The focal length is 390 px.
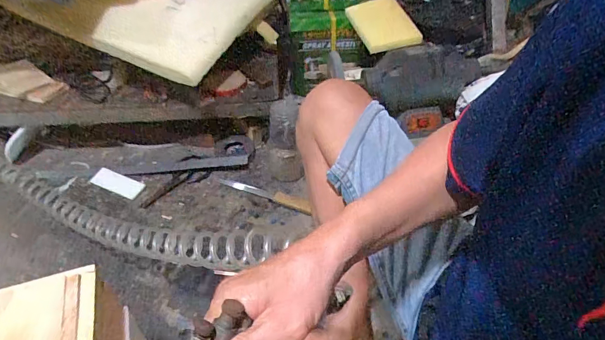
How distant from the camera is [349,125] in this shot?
1.771ft

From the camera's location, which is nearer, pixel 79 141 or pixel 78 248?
pixel 78 248

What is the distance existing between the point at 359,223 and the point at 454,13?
1.132 metres

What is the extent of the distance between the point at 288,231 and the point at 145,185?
402 millimetres

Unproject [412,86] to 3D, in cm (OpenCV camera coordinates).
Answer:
(27.2, -20.7, 95.7)

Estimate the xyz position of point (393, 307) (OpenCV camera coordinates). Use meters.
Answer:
(0.119, 0.178, 0.502)

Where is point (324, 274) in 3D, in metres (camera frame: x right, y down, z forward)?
(0.016, 0.073, 0.272)

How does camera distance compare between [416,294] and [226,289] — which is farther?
[416,294]

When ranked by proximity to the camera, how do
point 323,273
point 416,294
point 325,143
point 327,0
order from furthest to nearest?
point 327,0 → point 325,143 → point 416,294 → point 323,273

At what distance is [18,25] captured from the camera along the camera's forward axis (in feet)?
3.102

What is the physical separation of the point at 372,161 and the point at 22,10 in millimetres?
906

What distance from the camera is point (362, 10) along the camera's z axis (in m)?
1.076

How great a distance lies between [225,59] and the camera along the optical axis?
102.2 centimetres

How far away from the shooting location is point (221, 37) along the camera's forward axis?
1.202 m

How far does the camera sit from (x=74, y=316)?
1.335ft

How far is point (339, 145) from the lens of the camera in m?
0.548

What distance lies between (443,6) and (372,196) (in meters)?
1.083

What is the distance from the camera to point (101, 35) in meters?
0.861

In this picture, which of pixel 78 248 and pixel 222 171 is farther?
pixel 222 171

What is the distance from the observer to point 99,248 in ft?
2.791

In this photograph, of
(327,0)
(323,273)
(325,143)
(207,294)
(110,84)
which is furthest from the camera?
(327,0)

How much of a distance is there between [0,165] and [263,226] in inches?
29.44

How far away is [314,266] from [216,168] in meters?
0.804
